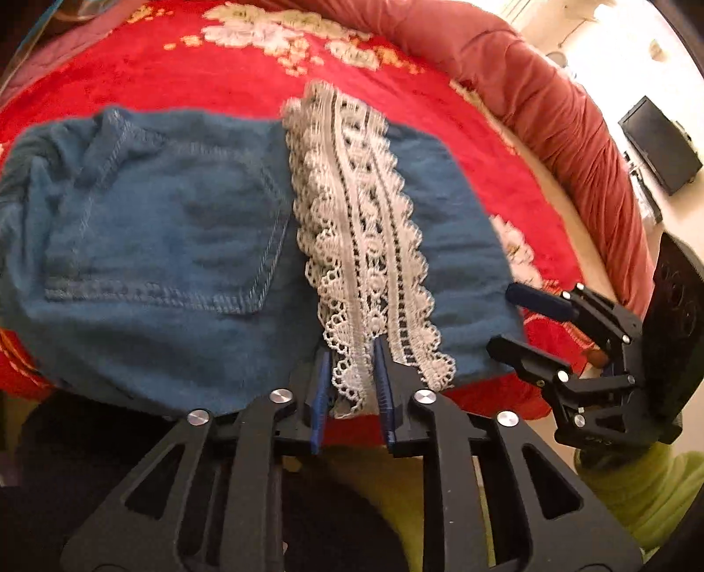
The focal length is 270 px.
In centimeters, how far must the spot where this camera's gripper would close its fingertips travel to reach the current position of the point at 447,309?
6.0

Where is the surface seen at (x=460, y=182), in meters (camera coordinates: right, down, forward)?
(0.099, -0.090, 0.221)

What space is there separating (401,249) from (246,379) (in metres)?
0.099

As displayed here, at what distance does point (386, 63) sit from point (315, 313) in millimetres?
496

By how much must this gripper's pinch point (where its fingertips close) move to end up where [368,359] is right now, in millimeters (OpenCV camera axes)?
(7, -2, -19)

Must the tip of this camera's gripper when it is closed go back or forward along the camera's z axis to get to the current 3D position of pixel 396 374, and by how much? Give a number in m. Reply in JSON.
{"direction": "back", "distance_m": 0.039}

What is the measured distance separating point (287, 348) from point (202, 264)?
5.3 cm

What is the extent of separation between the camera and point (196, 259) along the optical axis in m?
0.106

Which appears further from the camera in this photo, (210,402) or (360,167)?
(360,167)

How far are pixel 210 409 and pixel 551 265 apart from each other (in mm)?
373

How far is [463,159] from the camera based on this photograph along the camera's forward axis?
0.990 ft

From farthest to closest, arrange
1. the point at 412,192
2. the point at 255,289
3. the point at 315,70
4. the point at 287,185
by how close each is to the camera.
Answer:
the point at 315,70 > the point at 412,192 > the point at 287,185 > the point at 255,289

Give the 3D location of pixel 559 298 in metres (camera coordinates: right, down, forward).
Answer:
(0.149, 0.012, 0.153)

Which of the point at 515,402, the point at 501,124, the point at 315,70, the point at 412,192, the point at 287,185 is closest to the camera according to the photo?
the point at 287,185

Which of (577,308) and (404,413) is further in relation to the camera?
(577,308)

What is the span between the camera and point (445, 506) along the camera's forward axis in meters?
0.037

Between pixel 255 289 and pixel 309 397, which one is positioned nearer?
pixel 309 397

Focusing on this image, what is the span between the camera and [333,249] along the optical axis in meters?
0.121

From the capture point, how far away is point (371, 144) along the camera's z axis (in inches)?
6.44

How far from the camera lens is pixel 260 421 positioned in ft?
0.209

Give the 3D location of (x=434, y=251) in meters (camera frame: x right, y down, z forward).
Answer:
(0.051, -0.018, 0.160)

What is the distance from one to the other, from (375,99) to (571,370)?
0.341m

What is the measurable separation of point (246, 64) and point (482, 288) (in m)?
0.324

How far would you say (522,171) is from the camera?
1.269 ft

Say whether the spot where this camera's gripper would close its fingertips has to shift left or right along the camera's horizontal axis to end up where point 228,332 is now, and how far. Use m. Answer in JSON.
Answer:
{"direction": "left", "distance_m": 0.051}

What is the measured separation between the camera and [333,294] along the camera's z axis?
0.378 ft

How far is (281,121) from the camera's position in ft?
0.535
